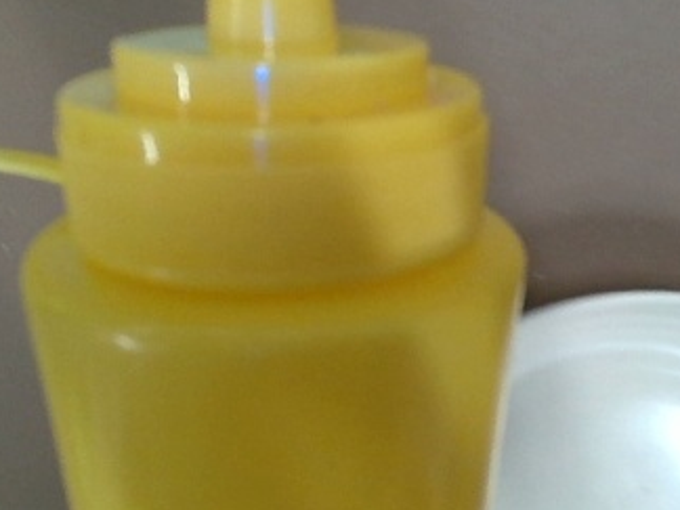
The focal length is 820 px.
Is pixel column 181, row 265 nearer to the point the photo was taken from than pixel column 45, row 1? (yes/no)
Yes.
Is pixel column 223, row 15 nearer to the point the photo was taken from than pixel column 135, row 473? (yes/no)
No.
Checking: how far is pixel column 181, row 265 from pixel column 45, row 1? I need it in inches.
9.4
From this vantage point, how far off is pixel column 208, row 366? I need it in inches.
2.3
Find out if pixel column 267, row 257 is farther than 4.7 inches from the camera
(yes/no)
No.
